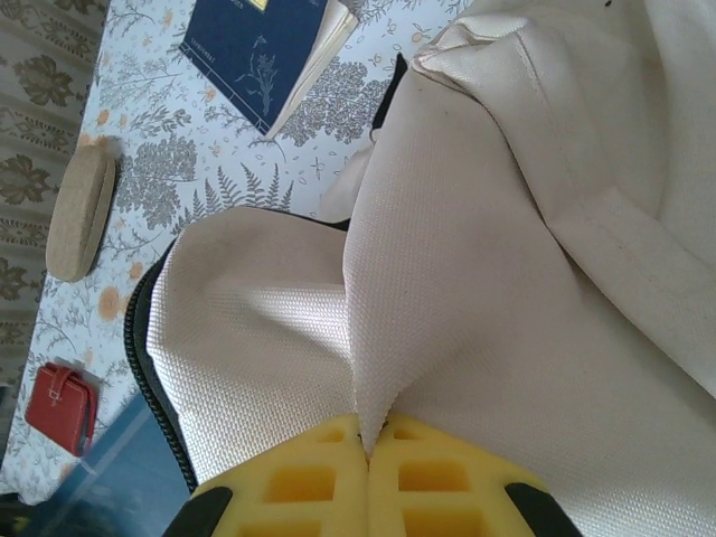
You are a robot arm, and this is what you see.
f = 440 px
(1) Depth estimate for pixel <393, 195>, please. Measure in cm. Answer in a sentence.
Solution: The camera sees pixel <393, 195> at a depth of 11.5 centimetres.
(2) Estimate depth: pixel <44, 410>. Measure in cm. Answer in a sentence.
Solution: The estimated depth of pixel <44, 410> from the camera is 49.1 centimetres.
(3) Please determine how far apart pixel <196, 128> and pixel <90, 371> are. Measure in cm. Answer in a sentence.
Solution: The direct distance between pixel <196, 128> and pixel <90, 371> works out to 29.9 centimetres.
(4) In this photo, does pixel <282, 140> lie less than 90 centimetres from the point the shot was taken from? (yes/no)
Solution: Yes.
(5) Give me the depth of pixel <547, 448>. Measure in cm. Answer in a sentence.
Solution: The estimated depth of pixel <547, 448> from the camera is 9.8 centimetres.
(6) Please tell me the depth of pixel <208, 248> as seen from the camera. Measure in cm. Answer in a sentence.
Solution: The range from the camera to pixel <208, 248> is 11.4 centimetres.
